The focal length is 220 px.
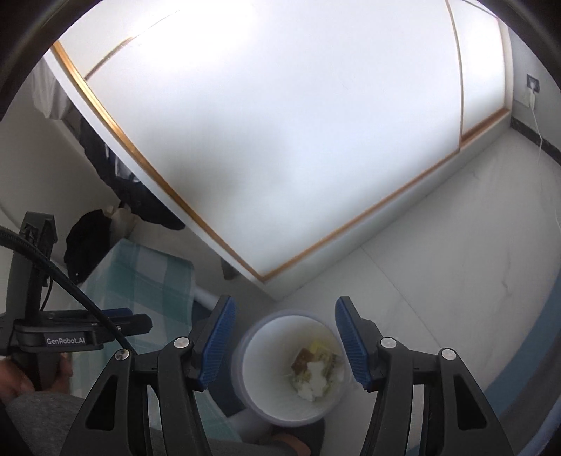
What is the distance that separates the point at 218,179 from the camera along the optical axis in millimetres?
307

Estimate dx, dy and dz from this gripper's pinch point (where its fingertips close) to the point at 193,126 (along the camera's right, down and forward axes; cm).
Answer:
(-12.4, -19.2, 10.8)

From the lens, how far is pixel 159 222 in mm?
467

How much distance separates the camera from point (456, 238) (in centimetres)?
48.7

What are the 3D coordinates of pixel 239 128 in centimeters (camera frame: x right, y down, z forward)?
(-6.5, -16.1, 26.7)

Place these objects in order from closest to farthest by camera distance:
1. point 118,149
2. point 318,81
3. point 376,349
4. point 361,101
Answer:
point 376,349 < point 118,149 < point 318,81 < point 361,101

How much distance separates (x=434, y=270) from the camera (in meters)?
0.474

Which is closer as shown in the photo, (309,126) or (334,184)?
(309,126)

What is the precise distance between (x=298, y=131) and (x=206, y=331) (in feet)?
1.016

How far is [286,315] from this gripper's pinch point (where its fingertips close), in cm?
22.2

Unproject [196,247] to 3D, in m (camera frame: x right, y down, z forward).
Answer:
(-0.420, 0.015, 0.953)

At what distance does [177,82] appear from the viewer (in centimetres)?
18.7

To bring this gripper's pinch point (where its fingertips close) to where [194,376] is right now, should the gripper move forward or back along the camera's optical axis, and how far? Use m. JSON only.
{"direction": "back", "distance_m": 0.067}

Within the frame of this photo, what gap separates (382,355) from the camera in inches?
2.75

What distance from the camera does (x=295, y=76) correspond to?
0.780 feet

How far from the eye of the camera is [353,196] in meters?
0.449

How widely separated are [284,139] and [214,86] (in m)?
0.135

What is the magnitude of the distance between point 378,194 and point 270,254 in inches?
11.52

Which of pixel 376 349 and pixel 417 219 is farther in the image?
pixel 417 219

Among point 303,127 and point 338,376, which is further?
point 338,376

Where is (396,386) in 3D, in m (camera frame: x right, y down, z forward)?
(0.035, 0.046, 0.052)

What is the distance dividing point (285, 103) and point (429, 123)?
1.244 ft

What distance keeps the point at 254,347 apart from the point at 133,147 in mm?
374

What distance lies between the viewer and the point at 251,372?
1.117 ft

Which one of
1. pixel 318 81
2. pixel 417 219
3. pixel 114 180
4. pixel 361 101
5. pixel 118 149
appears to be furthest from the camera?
pixel 417 219

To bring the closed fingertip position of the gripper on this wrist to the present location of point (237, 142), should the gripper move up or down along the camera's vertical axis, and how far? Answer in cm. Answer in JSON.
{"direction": "up", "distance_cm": 18.1}

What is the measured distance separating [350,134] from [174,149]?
0.292 metres
